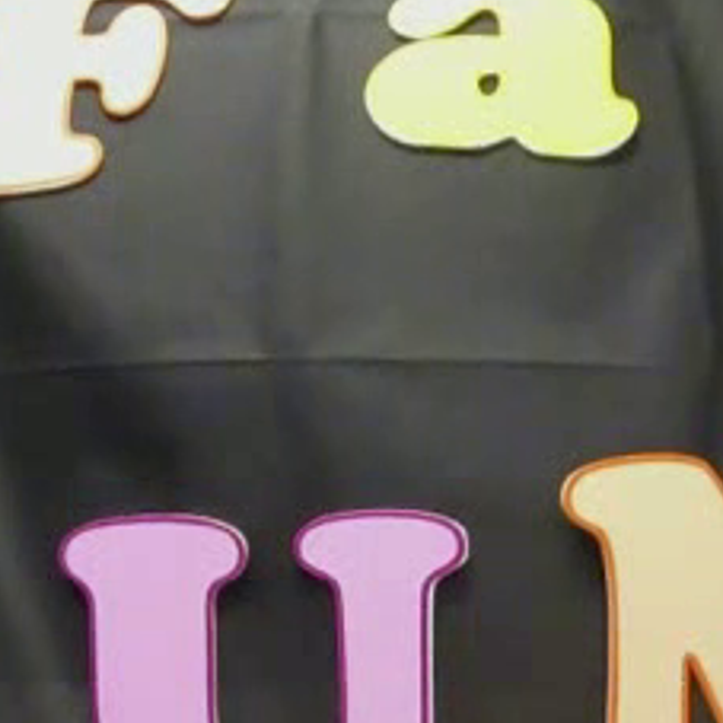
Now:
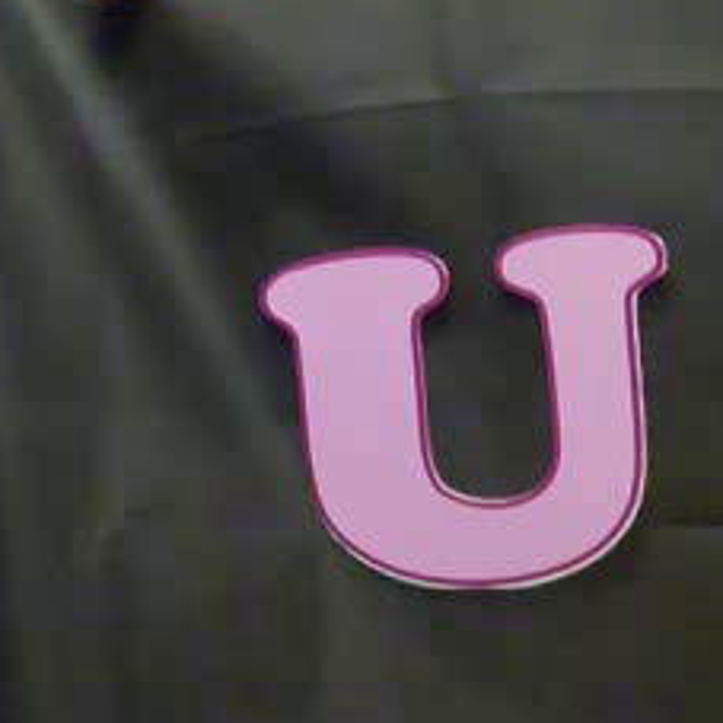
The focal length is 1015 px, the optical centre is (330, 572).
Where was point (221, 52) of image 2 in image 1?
[48, 280]
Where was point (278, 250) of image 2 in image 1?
[81, 504]
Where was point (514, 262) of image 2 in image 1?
[314, 543]
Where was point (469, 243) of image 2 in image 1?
[271, 519]
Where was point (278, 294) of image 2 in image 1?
[77, 552]
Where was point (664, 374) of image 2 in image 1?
[456, 664]
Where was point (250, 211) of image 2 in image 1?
[57, 460]
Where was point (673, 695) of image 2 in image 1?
out of view
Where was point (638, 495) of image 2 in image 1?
out of view
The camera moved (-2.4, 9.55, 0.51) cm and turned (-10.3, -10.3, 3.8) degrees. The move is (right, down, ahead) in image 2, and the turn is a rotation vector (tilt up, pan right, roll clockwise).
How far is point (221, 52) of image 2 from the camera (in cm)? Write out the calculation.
Match in image 1: (48, 280)
Lens distortion: too large to triangulate
Depth ~ 75.8 cm
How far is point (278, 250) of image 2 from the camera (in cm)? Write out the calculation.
Match in image 1: (81, 504)
Lens distortion: too large to triangulate
Depth ~ 77.8 cm
